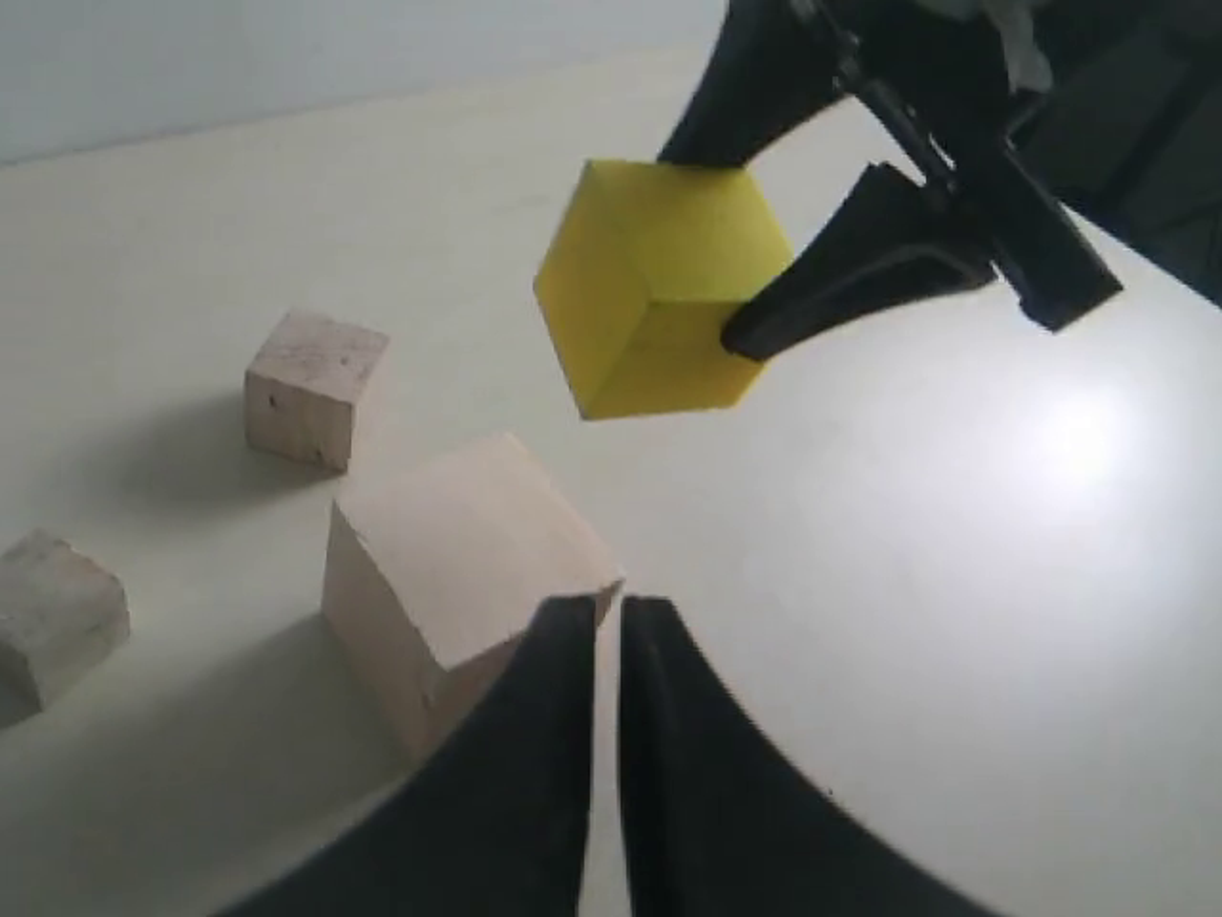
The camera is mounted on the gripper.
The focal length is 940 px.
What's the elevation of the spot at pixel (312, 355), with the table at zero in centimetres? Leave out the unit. 5.0
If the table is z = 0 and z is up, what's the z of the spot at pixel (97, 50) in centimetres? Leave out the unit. 6.4
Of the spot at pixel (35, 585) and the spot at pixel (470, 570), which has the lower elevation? spot at pixel (35, 585)
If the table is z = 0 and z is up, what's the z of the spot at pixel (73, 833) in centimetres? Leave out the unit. 0.0
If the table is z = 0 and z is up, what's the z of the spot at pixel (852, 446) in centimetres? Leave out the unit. 0.0
